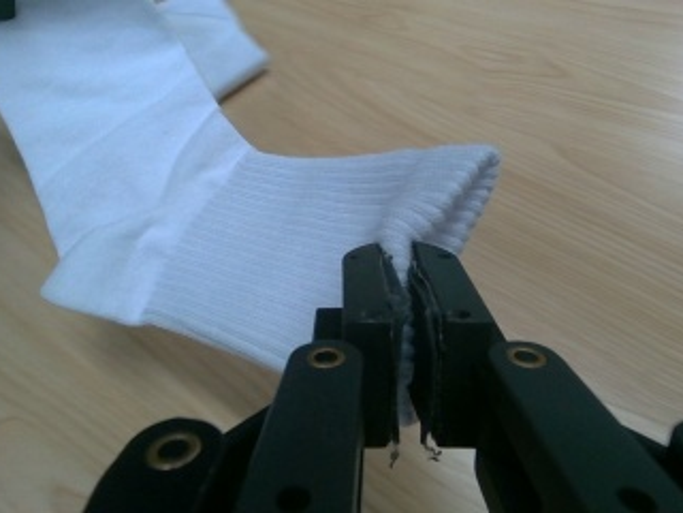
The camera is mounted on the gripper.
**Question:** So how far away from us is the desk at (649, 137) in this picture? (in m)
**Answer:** about 0.206 metres

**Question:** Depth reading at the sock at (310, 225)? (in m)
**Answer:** about 0.144 metres

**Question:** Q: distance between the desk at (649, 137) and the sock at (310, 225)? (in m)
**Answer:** about 0.169 metres

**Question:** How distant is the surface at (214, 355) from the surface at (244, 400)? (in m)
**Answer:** about 0.023 metres

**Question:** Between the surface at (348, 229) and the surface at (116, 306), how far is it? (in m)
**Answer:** about 0.081 metres

